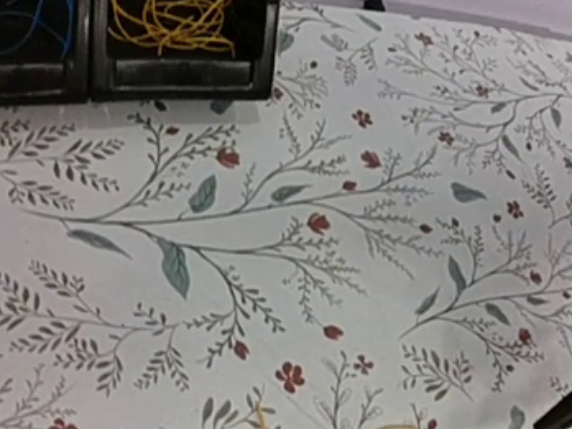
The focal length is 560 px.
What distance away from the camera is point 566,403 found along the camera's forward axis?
23.8 centimetres

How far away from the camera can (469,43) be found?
1.741 ft

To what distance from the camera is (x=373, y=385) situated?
0.314 meters

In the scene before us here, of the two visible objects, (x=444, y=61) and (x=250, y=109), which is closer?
(x=250, y=109)

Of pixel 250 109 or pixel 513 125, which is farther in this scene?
pixel 513 125

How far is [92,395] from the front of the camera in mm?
270

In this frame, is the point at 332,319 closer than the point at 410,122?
Yes

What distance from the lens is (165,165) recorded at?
0.356m

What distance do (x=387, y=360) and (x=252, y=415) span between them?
0.090 m

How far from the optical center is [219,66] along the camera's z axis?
356 millimetres

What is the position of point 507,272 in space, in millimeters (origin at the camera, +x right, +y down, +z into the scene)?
(162, 42, 387)

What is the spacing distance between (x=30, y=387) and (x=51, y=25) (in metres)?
0.263

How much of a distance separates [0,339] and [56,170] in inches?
4.41

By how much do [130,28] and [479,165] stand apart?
296mm

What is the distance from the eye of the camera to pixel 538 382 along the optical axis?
0.345m

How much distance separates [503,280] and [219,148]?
222 millimetres

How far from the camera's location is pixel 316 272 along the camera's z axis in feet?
1.131

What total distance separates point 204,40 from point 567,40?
1.677 feet

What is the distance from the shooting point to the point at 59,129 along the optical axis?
348 mm

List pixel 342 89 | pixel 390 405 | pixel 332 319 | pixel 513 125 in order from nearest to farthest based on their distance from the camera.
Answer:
pixel 390 405, pixel 332 319, pixel 342 89, pixel 513 125

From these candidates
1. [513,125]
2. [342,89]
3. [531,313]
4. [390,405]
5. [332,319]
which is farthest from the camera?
[513,125]

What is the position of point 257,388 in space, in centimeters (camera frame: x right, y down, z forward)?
(-1.7, 9.5, 29.6)

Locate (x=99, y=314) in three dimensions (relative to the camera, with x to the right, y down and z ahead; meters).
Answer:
(-0.103, 0.054, 0.294)
